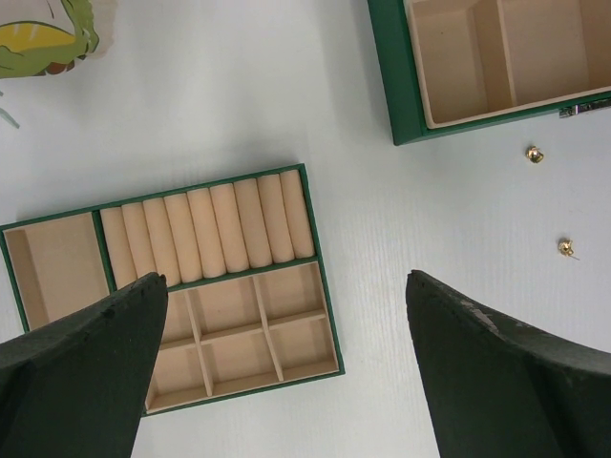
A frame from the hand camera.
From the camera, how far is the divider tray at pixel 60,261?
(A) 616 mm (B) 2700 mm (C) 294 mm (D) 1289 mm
C
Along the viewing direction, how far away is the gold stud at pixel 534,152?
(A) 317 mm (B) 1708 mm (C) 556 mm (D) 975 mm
A
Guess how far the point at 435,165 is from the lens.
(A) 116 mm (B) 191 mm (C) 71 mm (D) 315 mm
D
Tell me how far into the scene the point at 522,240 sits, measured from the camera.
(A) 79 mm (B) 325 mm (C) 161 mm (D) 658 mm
B
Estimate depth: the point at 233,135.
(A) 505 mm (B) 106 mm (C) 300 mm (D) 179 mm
C
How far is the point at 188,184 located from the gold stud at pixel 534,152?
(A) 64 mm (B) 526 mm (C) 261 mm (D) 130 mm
C
